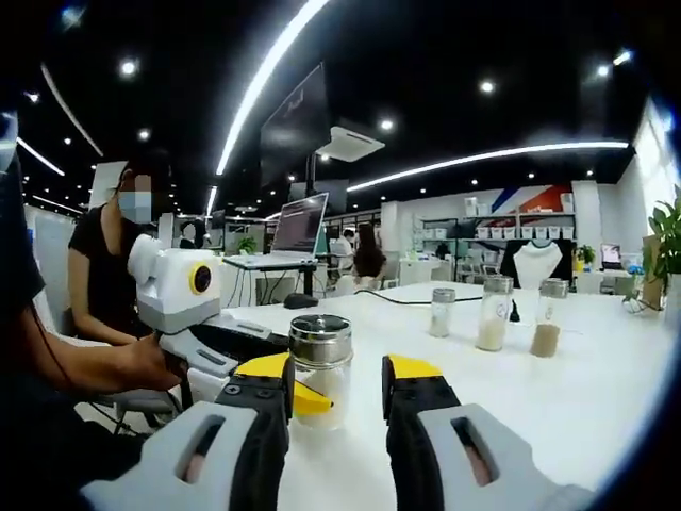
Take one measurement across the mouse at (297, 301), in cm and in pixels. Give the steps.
Real span ≈ 9.5 cm
Edge pixels: (284, 301), (318, 301)
Apparent span = 318 − 284 = 34 px
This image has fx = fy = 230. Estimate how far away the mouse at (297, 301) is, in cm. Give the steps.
Distance from the camera = focal length × real span ÷ apparent span = 230 × 9.5 ÷ 34 = 64.3 cm
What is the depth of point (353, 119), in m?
2.85
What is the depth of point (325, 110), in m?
0.60
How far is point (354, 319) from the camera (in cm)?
49.8
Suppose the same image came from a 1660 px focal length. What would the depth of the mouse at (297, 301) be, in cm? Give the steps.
Distance from the camera = focal length × real span ÷ apparent span = 1660 × 9.5 ÷ 34 = 463.8 cm
